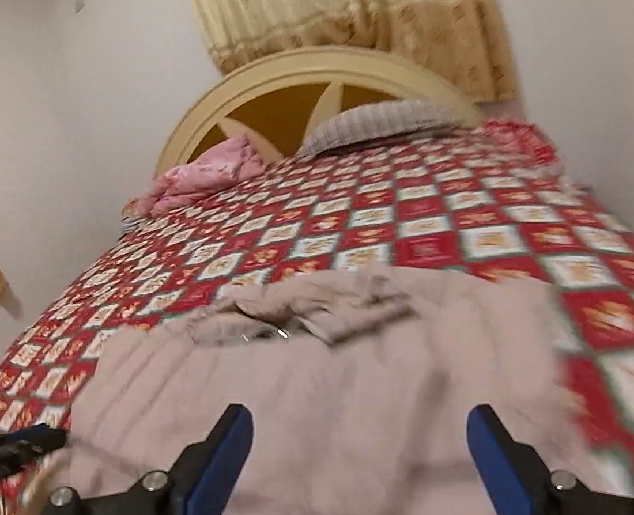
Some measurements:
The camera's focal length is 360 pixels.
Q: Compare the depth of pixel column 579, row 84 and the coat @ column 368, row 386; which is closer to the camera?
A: the coat @ column 368, row 386
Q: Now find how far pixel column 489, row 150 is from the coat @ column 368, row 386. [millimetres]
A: 1025 mm
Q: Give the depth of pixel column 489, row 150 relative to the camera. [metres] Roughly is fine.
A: 1.01 m
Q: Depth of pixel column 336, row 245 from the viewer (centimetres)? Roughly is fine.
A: 58 cm
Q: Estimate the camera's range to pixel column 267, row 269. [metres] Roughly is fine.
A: 0.57 m
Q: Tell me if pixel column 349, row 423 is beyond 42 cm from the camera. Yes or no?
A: no
